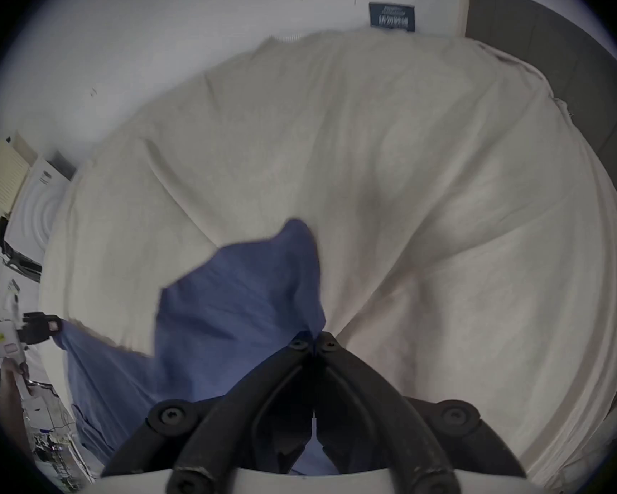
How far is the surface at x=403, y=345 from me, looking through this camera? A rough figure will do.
Estimated at 5in.
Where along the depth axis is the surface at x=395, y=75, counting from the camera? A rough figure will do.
I'd say 8in.
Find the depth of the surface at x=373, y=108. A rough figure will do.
Maybe 7in.
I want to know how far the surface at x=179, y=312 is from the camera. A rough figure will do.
I'd estimate 6in.
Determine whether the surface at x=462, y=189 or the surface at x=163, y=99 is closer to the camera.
The surface at x=462, y=189 is in front.
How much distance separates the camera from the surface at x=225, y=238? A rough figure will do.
Maybe 7in.
